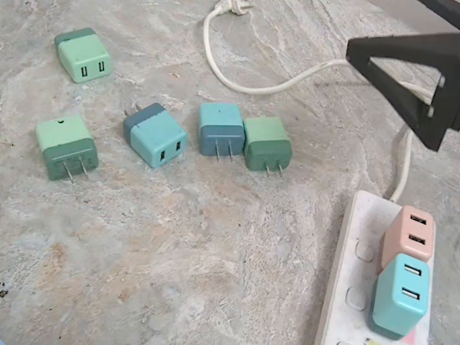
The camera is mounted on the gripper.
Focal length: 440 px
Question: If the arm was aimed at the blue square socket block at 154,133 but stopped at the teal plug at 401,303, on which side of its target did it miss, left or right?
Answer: right

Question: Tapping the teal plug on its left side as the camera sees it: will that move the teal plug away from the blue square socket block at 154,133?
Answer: yes

